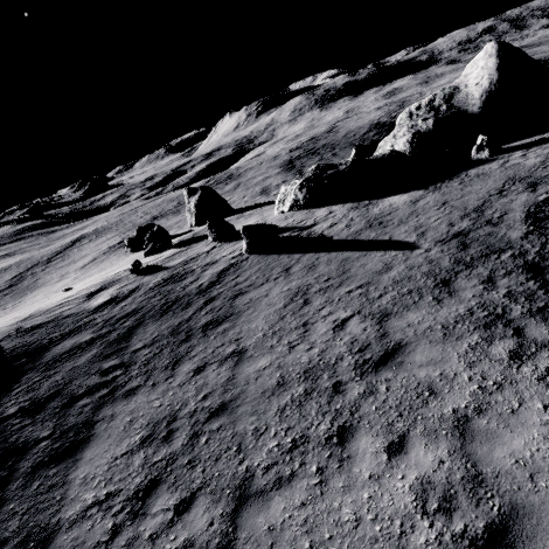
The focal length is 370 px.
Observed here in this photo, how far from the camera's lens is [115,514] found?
7000mm

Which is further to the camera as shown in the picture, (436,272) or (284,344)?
(436,272)

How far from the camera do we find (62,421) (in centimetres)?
1001

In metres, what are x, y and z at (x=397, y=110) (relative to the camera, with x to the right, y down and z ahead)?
(24.24, -32.10, 77.42)

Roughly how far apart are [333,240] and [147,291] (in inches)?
345

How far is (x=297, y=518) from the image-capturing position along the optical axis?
5.96 metres

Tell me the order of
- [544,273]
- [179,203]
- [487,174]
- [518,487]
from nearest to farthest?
[518,487] < [544,273] < [487,174] < [179,203]

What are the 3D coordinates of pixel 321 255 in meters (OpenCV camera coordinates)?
(1.86, -0.71, 14.99)

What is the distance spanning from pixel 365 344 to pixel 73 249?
226 ft

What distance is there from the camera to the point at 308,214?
21.7 meters

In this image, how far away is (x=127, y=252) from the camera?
157ft

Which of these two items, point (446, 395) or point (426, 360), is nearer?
point (446, 395)

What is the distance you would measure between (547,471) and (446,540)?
1905mm

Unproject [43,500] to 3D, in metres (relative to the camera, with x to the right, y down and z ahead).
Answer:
(-5.11, 5.01, 7.76)

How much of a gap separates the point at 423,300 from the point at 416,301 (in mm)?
182

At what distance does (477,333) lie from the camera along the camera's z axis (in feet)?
28.2

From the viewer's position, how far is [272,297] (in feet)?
42.8

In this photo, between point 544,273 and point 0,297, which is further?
point 0,297

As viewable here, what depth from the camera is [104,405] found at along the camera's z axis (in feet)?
33.6

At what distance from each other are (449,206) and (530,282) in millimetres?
6720

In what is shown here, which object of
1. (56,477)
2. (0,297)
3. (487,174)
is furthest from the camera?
(0,297)

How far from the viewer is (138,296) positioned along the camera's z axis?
670 inches

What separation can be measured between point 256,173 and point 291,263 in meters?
56.8
